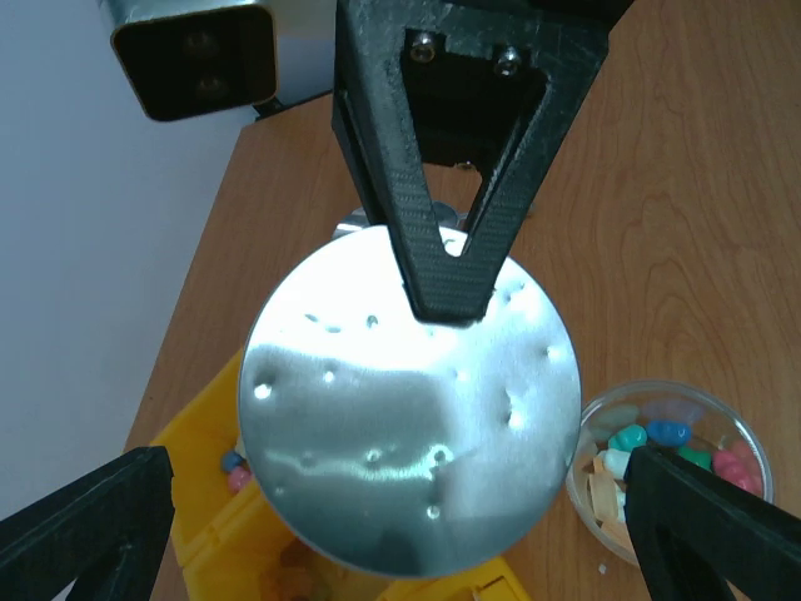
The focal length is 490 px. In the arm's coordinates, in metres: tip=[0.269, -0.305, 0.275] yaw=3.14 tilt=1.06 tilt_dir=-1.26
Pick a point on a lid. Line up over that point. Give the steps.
Lid: pixel (409, 445)
Spot straight below the gripper: (436, 493)
Gap right in the image ≈ -0.004 m
Gap up in the image ≈ 0.010 m
Image right, in the arm's axes = (cos(yaw), sin(yaw)) = (cos(3.14), sin(3.14)) = (-1.000, 0.002)
Image up, in the arm's axes = (-sin(yaw), cos(yaw)) = (-0.002, -1.000)
Move = gap right · image right + gap up · image up = -0.004 · (-1.000, 0.002) + 0.010 · (-0.002, -1.000) = (0.004, -0.010) m
Goal = tip + move = (0.269, -0.305) + (0.004, -0.010) = (0.273, -0.315) m
Length of the move = √(0.004² + (-0.010)²) = 0.011 m
Lined up to begin with (within 0.02 m)? 0.011 < 0.02, so yes
